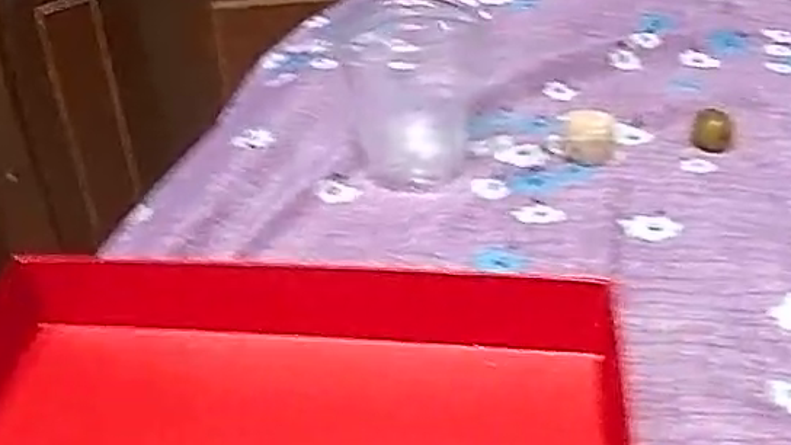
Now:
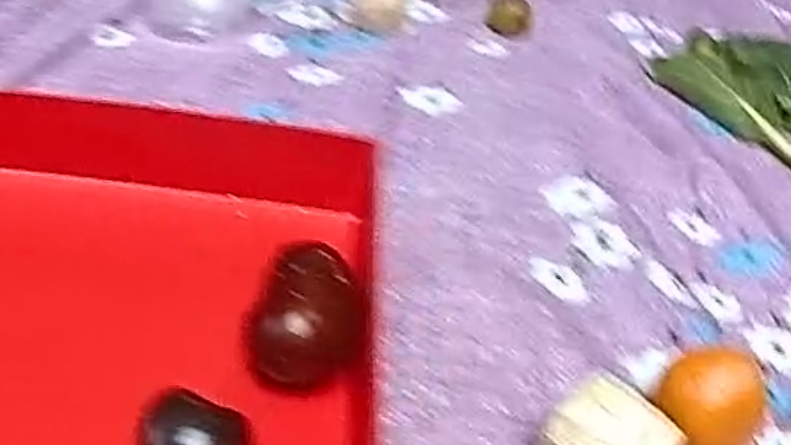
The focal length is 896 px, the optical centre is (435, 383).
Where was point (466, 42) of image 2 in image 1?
[676, 164]
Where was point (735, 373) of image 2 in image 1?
out of view
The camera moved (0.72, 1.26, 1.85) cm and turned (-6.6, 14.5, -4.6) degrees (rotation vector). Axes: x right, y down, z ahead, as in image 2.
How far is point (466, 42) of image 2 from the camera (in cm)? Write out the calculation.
Same point in image 1: (676, 164)
Lens distortion: too large to triangulate
Depth ≈ 44.3 cm
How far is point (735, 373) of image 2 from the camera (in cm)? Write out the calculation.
Same point in image 1: out of view, so can't triangulate
Depth ≈ 25.3 cm
